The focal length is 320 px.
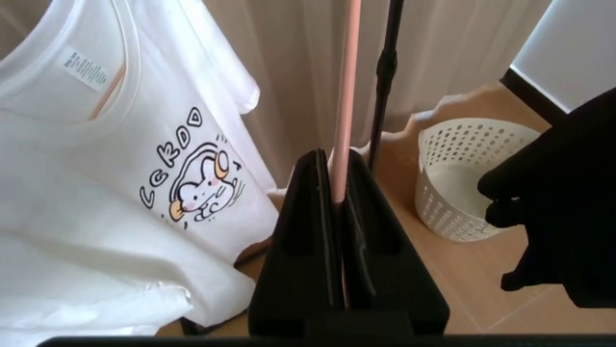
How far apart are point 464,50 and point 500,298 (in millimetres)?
898

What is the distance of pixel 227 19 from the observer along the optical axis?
2.035 ft

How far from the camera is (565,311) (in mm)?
1036

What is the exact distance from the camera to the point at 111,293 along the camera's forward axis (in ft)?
0.905

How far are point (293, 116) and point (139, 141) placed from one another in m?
0.667

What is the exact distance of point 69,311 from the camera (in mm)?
248

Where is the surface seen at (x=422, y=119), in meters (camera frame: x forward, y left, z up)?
(1.471, -0.552, 0.255)

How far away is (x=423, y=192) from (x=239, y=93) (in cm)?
69.5

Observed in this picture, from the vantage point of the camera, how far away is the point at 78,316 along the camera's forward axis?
0.836ft

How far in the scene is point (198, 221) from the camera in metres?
0.604

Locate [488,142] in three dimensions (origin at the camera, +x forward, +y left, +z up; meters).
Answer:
(1.125, -0.663, 0.113)

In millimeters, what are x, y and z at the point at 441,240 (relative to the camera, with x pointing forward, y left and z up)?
(1189, -520, -253)

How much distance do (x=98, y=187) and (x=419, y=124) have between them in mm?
1386

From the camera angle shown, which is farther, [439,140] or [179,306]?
[439,140]

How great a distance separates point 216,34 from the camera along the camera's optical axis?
1.743ft

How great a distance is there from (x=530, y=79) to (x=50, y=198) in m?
1.723

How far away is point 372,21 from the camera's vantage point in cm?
83.4

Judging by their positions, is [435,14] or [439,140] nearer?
[435,14]

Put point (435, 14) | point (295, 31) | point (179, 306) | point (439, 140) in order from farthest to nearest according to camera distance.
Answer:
point (439, 140), point (435, 14), point (295, 31), point (179, 306)

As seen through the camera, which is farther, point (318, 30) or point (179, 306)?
point (318, 30)

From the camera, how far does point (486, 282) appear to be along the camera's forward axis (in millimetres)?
1102

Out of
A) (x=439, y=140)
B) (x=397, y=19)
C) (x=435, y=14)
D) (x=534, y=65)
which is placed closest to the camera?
(x=397, y=19)

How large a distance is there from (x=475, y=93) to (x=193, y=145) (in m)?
1.459
